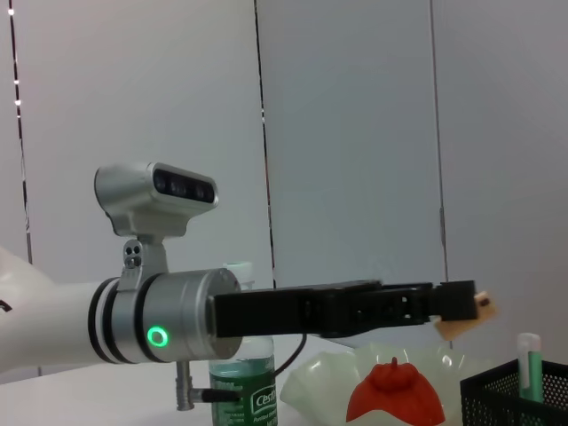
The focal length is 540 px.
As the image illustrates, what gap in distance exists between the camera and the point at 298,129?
90.5cm

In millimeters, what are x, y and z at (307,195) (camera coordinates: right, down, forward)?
(29, -31, 898)

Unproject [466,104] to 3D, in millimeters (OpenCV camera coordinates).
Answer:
(206, -128, 631)

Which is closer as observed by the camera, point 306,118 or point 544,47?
point 544,47

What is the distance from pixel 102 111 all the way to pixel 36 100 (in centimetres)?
9.3

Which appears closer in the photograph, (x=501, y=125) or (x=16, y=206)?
(x=501, y=125)

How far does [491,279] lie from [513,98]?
0.203 m

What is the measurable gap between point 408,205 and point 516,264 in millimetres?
166

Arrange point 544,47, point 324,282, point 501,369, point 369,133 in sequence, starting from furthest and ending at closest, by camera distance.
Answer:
1. point 324,282
2. point 369,133
3. point 544,47
4. point 501,369

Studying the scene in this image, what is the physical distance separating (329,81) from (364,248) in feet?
0.861

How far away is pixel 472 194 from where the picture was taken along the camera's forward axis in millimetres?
633

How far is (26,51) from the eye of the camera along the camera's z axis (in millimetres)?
801

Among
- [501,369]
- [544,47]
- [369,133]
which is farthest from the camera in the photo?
[369,133]

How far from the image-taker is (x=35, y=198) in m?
0.807

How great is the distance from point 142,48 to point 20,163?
0.265 m

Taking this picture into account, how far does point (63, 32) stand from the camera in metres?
0.826

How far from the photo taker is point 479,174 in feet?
2.044

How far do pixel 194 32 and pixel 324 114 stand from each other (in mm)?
279

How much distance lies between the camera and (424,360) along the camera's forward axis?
0.600m

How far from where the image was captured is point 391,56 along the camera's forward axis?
2.367ft

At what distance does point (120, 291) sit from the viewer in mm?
363

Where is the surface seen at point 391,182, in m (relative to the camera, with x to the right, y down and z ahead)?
(0.140, -0.044, 0.737)

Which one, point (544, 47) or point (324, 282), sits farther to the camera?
point (324, 282)
